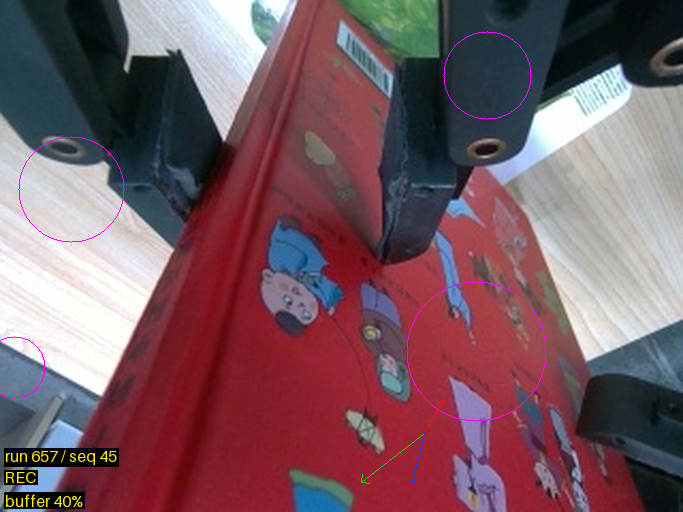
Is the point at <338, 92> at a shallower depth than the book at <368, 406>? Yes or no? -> No.
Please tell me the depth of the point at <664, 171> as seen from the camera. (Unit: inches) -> 10.3
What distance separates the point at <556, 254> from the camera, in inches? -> 11.8
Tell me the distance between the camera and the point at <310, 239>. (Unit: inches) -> 3.1
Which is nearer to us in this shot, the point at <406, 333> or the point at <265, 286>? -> point at <265, 286>
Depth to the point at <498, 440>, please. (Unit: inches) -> 3.7
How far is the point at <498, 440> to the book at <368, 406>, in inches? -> 1.6
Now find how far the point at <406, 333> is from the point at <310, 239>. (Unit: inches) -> 1.1
